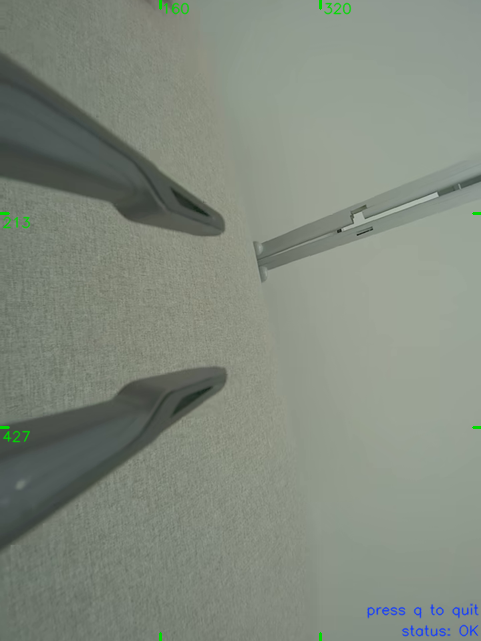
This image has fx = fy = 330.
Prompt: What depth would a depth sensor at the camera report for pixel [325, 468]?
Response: 75.8 centimeters

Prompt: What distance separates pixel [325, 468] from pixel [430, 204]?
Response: 60.1 centimeters

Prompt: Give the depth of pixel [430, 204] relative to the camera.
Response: 63.0 centimeters

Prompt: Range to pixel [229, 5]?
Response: 84.3 centimeters

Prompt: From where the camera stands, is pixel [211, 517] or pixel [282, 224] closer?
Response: Pixel [211, 517]

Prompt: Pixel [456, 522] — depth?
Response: 63.2 centimeters

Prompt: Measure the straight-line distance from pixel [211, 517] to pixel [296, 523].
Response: 17.6 centimeters

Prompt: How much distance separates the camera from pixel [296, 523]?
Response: 41.1 centimeters

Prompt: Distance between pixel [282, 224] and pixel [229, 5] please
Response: 68.5 centimeters

